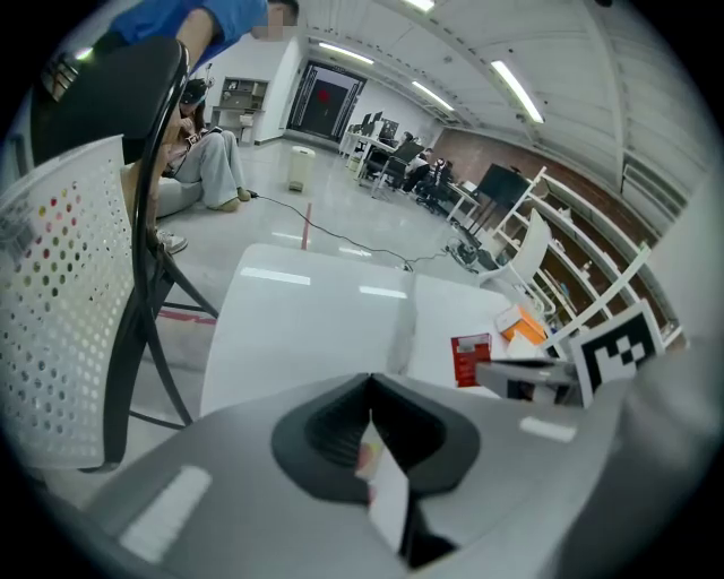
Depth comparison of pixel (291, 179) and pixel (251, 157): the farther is pixel (251, 157).
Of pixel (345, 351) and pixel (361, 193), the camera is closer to pixel (345, 351).
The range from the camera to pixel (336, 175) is 2.4 m.
